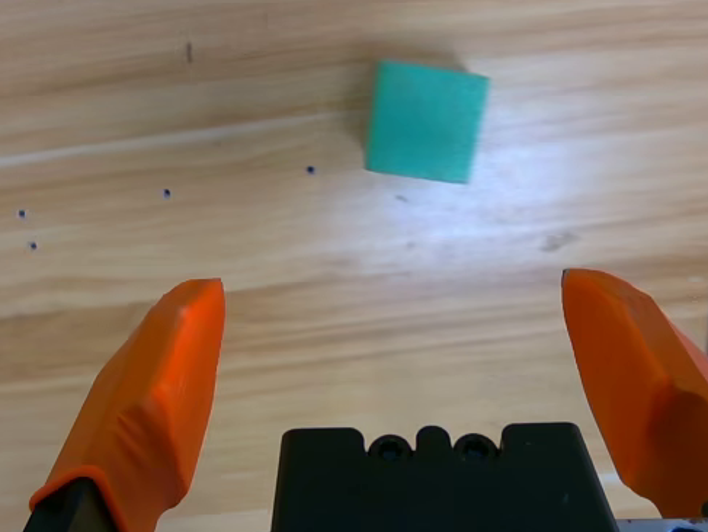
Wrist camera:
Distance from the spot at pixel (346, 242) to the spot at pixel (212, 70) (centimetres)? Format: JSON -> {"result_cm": 9.6}
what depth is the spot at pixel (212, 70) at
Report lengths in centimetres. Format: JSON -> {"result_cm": 24.3}
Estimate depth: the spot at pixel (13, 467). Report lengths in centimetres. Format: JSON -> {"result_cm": 32.1}
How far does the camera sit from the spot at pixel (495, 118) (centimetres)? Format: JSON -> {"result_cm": 25.0}
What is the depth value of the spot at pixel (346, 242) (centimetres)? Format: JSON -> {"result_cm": 27.1}
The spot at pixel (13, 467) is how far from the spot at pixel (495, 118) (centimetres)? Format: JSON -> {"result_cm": 31.8}
